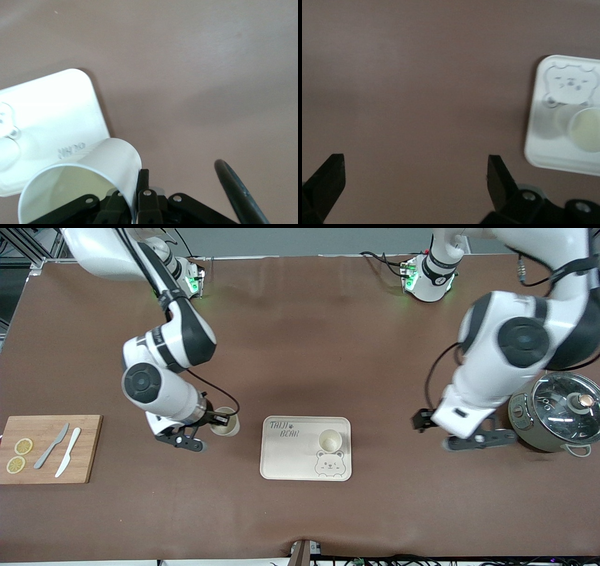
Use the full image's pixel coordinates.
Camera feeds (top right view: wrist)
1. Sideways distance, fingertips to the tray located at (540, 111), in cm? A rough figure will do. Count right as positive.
23
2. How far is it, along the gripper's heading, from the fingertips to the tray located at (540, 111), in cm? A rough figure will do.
31
